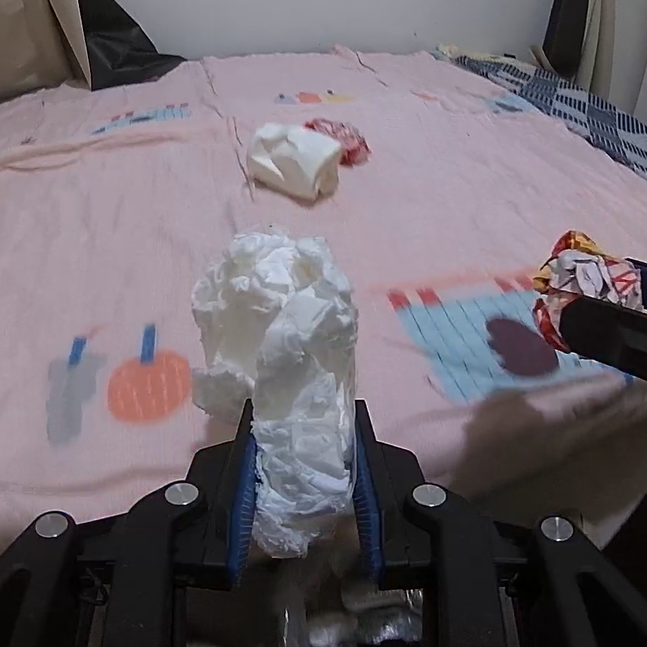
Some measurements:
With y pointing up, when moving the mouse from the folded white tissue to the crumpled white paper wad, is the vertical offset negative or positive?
Negative.
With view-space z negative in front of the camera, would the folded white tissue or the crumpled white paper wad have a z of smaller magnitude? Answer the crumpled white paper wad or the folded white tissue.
The crumpled white paper wad.
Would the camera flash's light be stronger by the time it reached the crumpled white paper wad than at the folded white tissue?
Yes.
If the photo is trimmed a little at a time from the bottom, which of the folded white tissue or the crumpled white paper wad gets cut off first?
The crumpled white paper wad.
